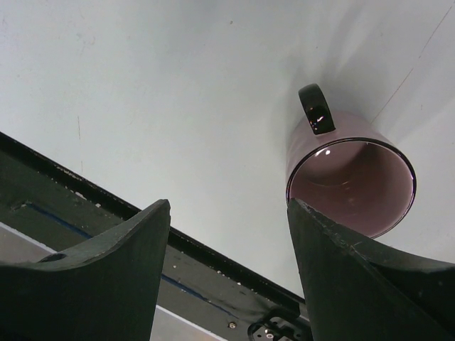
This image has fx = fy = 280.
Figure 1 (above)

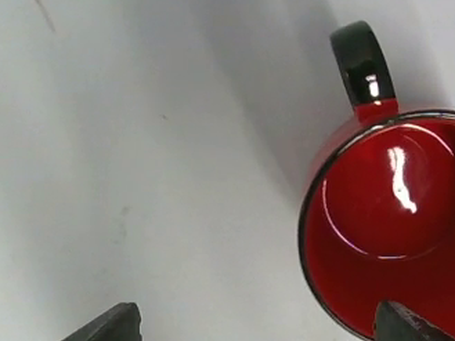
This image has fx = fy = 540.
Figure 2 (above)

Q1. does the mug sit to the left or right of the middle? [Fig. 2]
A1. right

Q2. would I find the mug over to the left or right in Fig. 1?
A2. right

